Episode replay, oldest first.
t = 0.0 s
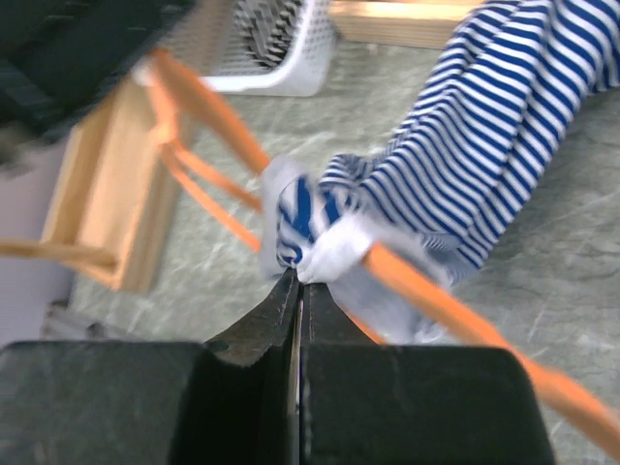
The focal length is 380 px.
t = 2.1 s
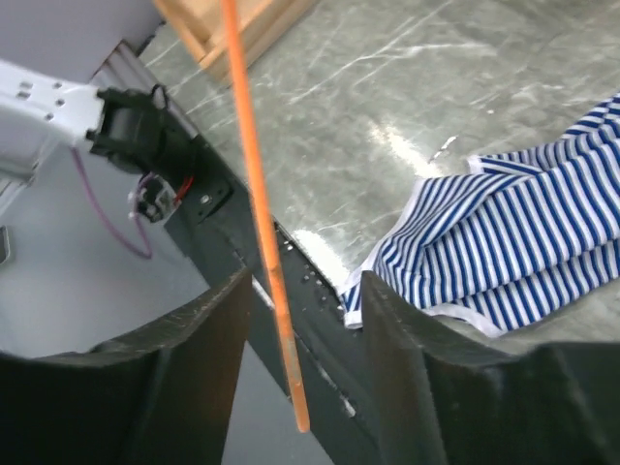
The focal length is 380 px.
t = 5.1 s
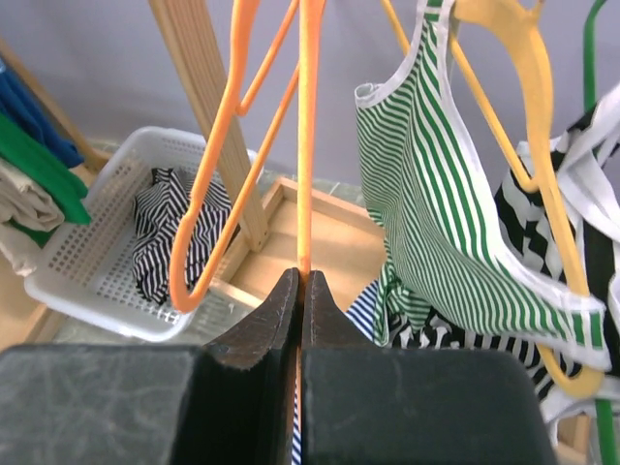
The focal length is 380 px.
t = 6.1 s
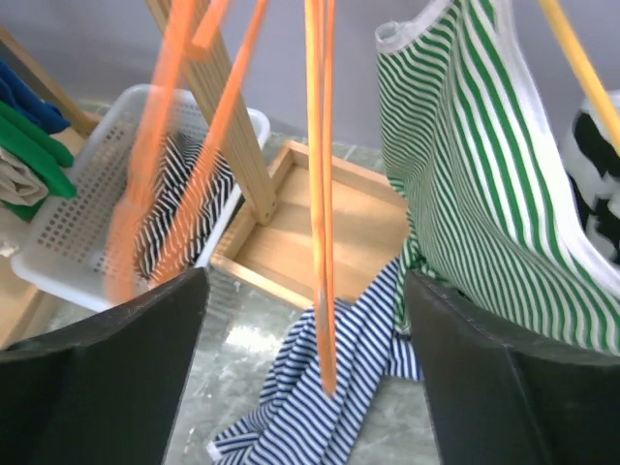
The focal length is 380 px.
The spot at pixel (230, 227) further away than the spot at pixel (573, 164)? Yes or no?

Yes

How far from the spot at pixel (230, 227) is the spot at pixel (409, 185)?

0.264 m

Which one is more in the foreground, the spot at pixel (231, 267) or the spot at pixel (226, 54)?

The spot at pixel (226, 54)

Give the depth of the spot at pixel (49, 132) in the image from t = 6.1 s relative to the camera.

0.525 m

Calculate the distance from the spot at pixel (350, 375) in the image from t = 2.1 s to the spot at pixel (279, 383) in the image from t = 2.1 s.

0.086 m

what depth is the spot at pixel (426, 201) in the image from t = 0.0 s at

0.283 m

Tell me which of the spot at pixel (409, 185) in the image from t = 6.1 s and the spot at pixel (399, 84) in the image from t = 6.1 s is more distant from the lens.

The spot at pixel (409, 185) in the image from t = 6.1 s

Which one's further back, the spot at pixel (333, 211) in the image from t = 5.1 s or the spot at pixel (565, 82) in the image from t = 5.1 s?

The spot at pixel (333, 211) in the image from t = 5.1 s

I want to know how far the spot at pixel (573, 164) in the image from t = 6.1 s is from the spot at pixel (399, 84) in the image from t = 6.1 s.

0.160 m

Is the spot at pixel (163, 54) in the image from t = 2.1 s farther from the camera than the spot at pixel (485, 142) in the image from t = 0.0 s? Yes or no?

Yes

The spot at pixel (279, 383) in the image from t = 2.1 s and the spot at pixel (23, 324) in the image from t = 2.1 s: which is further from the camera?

The spot at pixel (23, 324) in the image from t = 2.1 s

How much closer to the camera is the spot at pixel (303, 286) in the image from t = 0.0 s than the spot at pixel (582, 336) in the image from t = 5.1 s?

0.095 m

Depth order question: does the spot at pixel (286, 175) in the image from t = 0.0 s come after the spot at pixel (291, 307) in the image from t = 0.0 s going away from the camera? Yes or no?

Yes

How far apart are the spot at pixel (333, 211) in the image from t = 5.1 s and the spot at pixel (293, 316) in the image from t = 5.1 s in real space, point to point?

0.593 m

